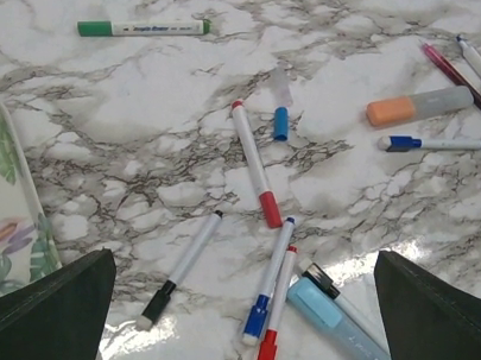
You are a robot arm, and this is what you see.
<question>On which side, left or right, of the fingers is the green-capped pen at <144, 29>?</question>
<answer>left</answer>
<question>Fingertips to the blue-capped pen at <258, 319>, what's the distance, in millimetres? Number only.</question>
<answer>223</answer>
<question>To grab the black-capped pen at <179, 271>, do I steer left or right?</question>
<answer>left</answer>
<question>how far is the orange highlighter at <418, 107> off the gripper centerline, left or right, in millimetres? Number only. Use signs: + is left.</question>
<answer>-156</answer>
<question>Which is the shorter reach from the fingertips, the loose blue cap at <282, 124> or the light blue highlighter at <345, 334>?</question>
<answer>light blue highlighter</answer>
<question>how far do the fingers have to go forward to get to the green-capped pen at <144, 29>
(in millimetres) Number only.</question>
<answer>329</answer>
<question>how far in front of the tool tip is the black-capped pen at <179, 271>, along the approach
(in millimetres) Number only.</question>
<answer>114</answer>
